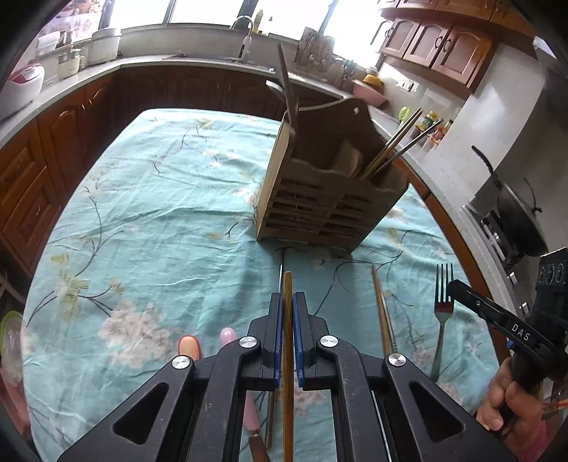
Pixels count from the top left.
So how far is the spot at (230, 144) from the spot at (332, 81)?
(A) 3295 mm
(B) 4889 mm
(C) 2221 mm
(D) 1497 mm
(D) 1497 mm
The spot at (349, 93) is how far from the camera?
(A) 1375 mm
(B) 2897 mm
(A) 1375 mm
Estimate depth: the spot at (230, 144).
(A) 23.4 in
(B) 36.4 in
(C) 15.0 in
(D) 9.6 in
(C) 15.0 in
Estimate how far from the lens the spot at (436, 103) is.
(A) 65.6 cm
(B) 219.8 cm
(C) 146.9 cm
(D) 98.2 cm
(D) 98.2 cm
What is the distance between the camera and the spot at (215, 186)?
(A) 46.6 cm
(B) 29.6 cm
(B) 29.6 cm
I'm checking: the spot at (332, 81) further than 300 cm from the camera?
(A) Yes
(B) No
(B) No
